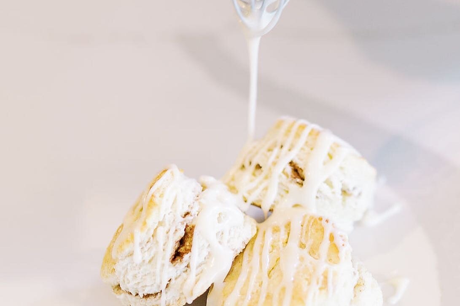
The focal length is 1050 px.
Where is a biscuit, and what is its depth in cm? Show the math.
Location: (174, 243)
Opposite edges: (120, 299), (227, 189)
Apparent size = sqrt((227 - 120)^2 + (299 - 189)^2) = 153 px
True size ≈ 7.2 cm
Depth = focal length * true size / apparent size = 1050 * 7.2 / 153 = 49.4 cm
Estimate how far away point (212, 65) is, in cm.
73.6
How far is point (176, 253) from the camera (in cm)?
48.7
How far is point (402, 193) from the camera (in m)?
0.611
